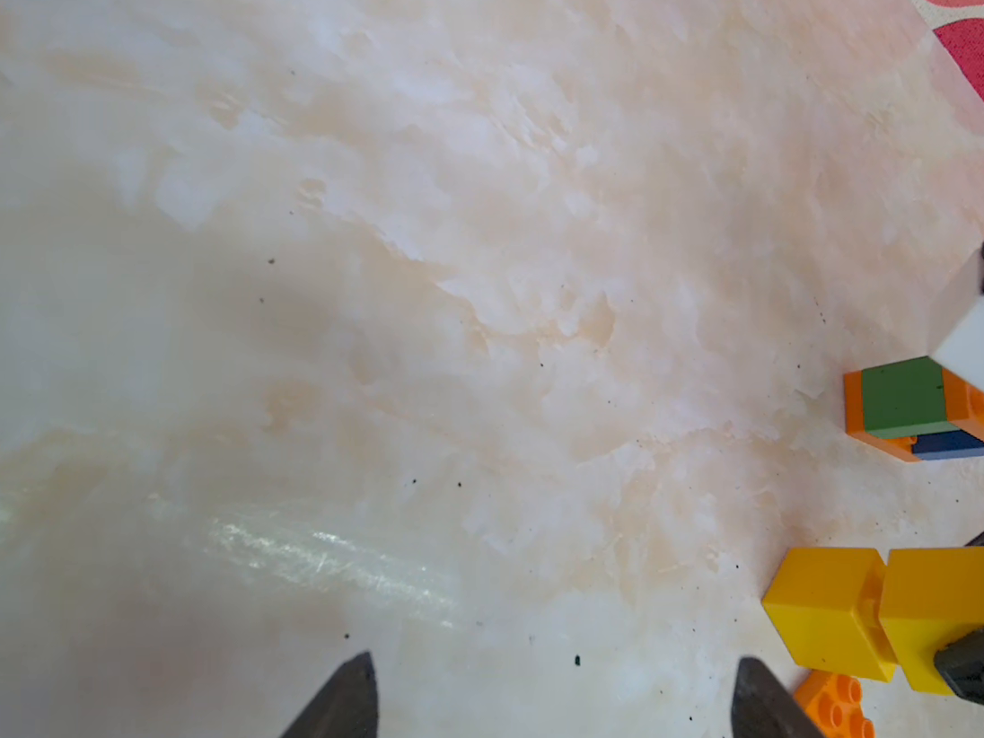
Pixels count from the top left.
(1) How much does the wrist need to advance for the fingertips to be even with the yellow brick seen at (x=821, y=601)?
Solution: Approx. 9.7 centimetres
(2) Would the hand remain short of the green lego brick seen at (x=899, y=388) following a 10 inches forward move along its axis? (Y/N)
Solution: N
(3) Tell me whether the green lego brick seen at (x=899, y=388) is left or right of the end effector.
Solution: Right
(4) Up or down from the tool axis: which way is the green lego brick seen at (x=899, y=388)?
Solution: Down
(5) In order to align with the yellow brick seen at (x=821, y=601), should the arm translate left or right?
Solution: Right
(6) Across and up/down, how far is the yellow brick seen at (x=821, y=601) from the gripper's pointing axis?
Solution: 9.9 centimetres to the right, 9.5 centimetres down
